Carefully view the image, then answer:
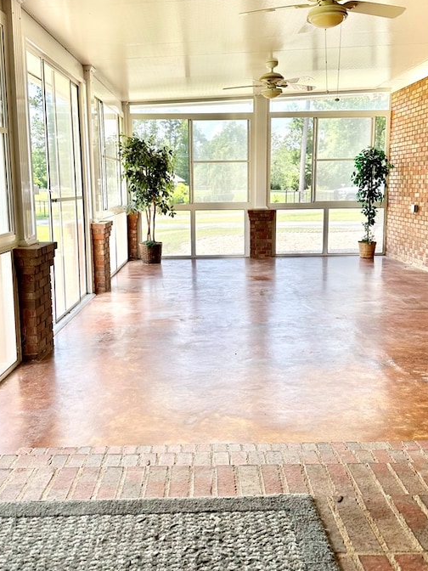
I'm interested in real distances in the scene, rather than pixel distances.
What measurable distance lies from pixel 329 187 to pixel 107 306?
537 centimetres

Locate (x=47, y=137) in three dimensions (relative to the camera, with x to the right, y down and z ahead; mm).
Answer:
(-1635, -1459, 4772)

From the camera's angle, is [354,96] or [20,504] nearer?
[20,504]

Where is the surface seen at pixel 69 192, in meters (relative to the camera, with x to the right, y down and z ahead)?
(-1.65, -1.06, 5.57)

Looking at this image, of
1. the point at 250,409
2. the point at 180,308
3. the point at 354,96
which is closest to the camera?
the point at 250,409

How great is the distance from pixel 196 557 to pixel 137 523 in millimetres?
286

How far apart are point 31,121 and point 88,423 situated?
276 centimetres

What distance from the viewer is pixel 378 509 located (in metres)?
1.97

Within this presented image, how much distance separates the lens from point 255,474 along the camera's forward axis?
7.29ft

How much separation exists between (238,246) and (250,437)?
7.03 meters

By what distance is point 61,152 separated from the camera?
5331 millimetres

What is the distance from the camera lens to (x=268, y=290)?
6597 mm

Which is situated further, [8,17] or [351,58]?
[351,58]

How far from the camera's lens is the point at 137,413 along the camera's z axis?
3.15m

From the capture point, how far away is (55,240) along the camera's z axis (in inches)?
199

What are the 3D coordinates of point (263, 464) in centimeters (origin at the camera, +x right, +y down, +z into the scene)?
(23, 82, 233)

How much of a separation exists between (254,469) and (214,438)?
58 cm

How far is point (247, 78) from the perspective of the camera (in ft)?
24.3

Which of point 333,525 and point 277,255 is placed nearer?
point 333,525

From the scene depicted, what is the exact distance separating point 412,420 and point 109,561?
6.69 feet

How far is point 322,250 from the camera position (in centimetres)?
966

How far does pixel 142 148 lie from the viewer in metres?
8.30

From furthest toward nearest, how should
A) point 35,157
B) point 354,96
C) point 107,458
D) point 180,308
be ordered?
1. point 354,96
2. point 180,308
3. point 35,157
4. point 107,458
